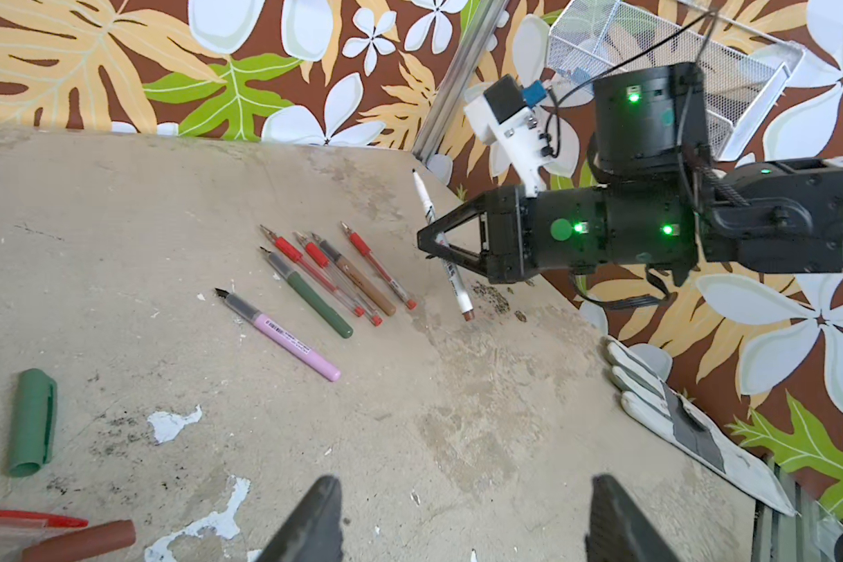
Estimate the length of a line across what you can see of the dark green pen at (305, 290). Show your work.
Physical size ≈ 12.3 cm
Opposite edges: (262, 247), (350, 335)
Apparent size = √((350 - 262)² + (335 - 247)²) = 124 px
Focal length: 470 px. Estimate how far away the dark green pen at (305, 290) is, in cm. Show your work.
Distance from the camera = focal length · physical size / apparent size = 470 · 12.3 / 124 = 46.6 cm
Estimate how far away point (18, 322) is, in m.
0.292
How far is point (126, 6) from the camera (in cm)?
45.7
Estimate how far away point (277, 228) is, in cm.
49.4
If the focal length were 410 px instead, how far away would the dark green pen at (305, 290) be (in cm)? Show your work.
Distance from the camera = focal length · physical size / apparent size = 410 · 12.3 / 124 = 40.7 cm
